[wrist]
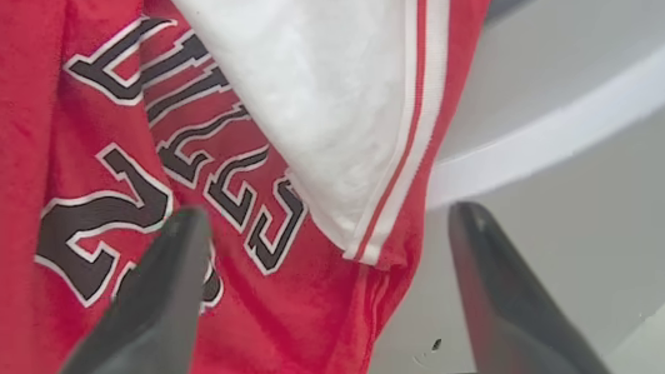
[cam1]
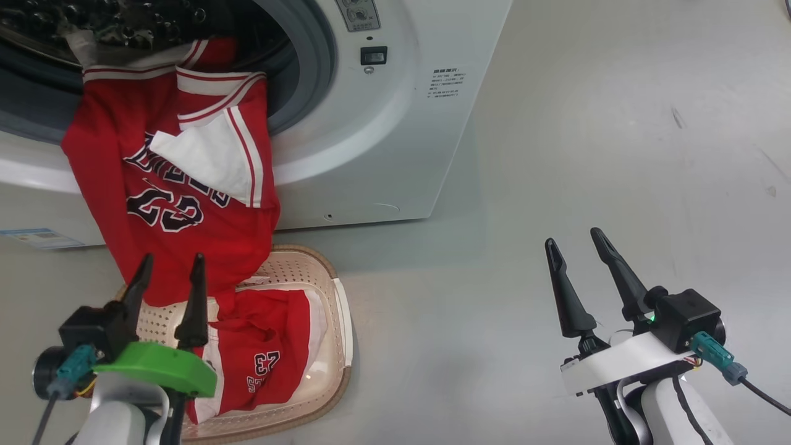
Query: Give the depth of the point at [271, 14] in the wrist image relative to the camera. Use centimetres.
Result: 21.0cm
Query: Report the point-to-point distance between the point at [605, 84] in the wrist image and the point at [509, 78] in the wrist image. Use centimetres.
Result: 4.1cm
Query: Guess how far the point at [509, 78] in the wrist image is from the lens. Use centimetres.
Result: 27.0cm
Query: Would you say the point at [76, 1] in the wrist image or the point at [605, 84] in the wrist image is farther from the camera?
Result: the point at [605, 84] in the wrist image
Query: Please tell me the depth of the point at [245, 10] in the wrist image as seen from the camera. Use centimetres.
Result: 21.0cm
